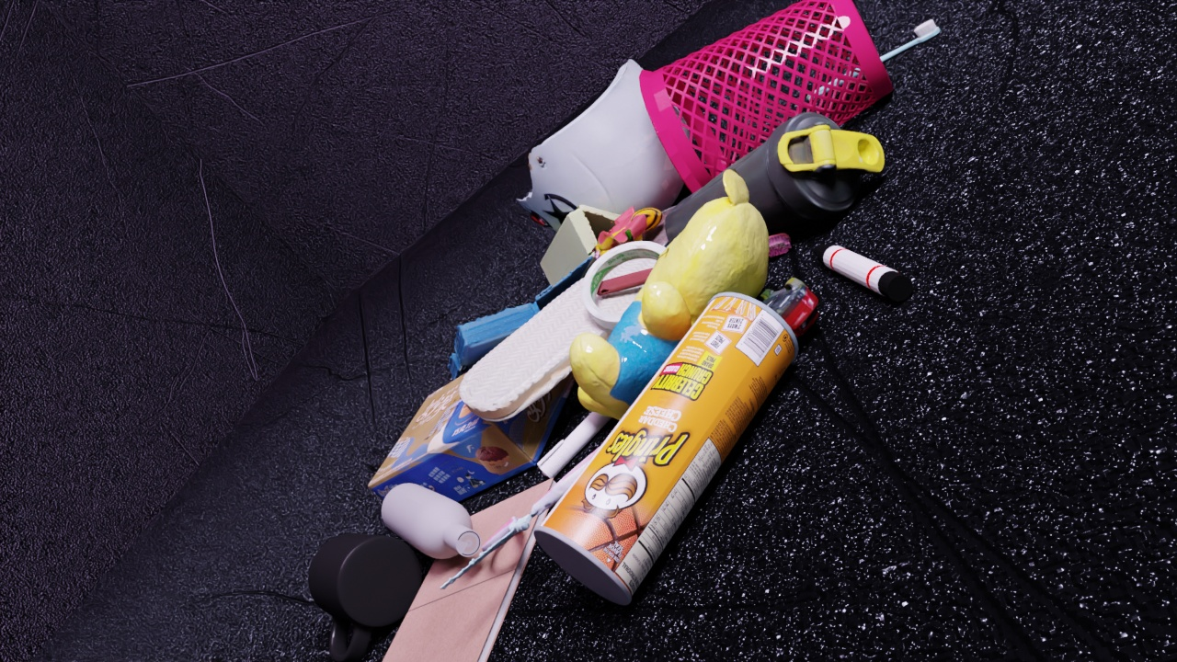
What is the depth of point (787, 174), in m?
0.757
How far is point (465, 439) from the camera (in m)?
0.867
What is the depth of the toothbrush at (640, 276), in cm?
79.8
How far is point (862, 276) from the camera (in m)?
0.635
